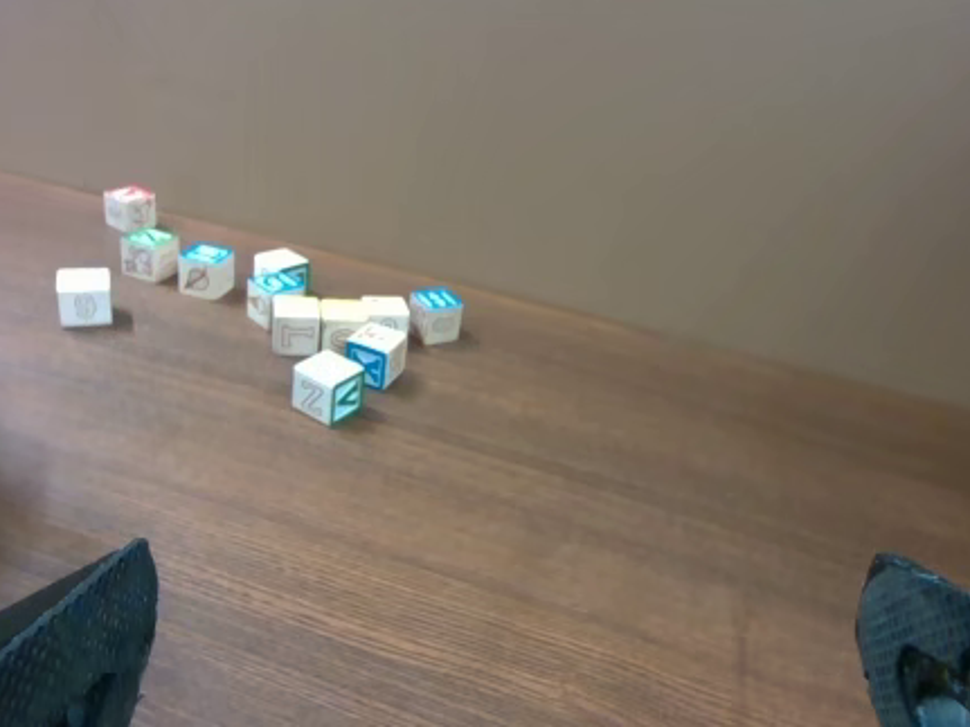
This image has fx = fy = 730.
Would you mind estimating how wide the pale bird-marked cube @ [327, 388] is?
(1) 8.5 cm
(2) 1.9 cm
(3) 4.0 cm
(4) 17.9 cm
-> (3) 4.0 cm
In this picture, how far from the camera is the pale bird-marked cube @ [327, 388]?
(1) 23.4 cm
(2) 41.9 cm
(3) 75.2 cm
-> (2) 41.9 cm
